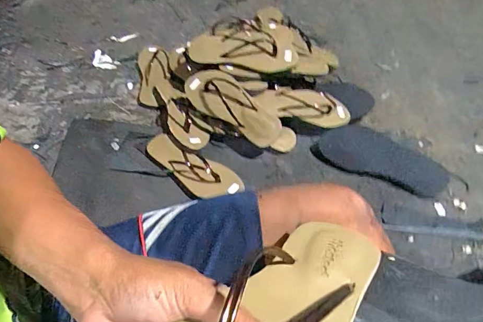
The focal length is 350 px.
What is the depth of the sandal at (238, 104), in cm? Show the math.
Edges: (186, 79), (280, 135)
True size ≈ 23.5 cm
Size in pixels = √((280 − 186)² + (135 − 79)²) = 109 px
Depth = focal length × true size / size in pixels = 350 × 23.5 / 109 = 75.5 cm
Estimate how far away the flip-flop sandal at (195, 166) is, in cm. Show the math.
Edges: (148, 142), (242, 191)
True size ≈ 22.3 cm
Size in pixels = √((242 − 148)² + (191 − 142)²) = 106 px
Depth = focal length × true size / size in pixels = 350 × 22.3 / 106 = 73.6 cm
